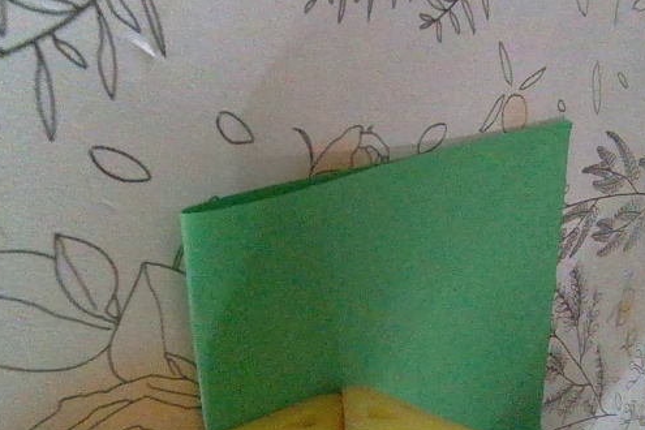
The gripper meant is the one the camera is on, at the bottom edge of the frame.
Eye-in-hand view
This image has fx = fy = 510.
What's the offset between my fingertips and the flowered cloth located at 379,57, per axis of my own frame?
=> 1 cm to the right; 6 cm up; 2 cm forward
